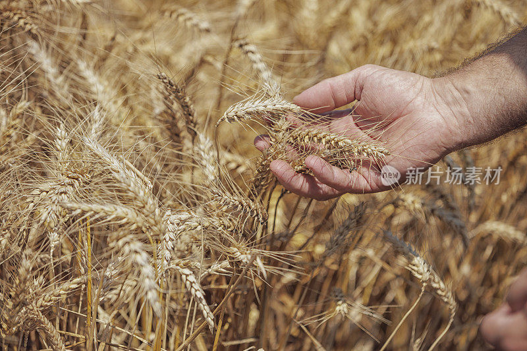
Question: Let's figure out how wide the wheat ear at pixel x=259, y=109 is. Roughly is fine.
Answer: 2 centimeters

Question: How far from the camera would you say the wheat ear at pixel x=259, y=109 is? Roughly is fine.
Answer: 41 centimeters

